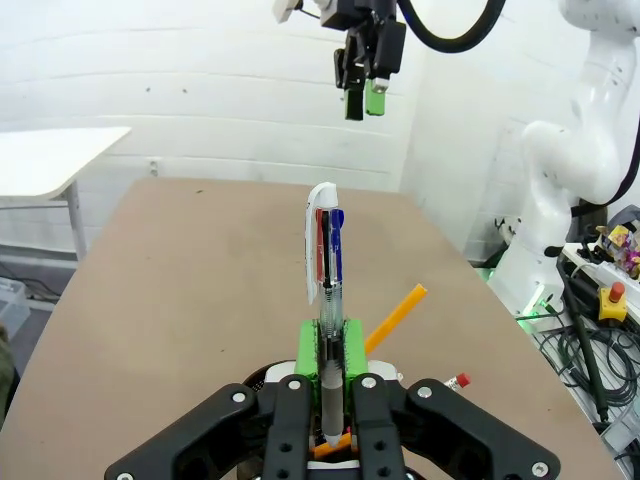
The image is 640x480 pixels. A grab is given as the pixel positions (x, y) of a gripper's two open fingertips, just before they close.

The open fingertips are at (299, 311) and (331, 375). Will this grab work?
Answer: No

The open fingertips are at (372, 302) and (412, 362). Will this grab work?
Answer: Yes

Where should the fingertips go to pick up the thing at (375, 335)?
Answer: [[381, 314], [403, 347]]

